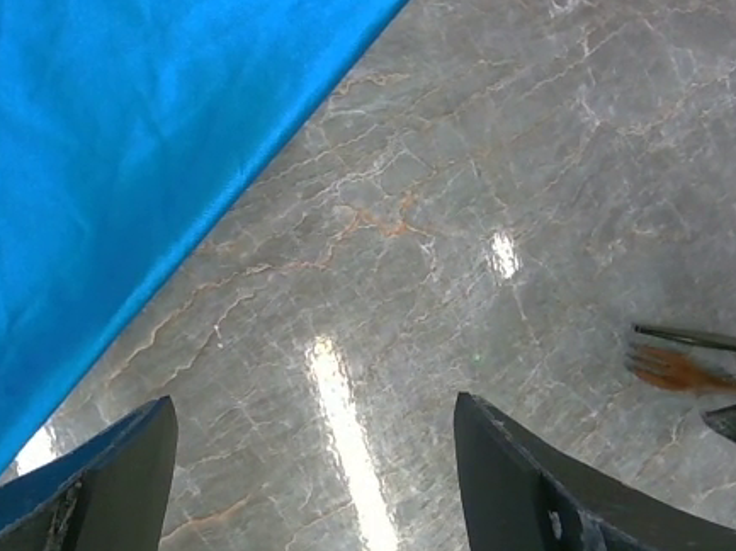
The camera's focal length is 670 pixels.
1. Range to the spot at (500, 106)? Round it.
~41 centimetres
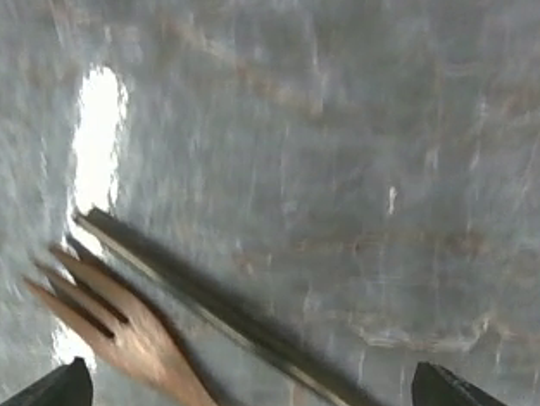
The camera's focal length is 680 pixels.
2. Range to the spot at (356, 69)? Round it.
~20 centimetres
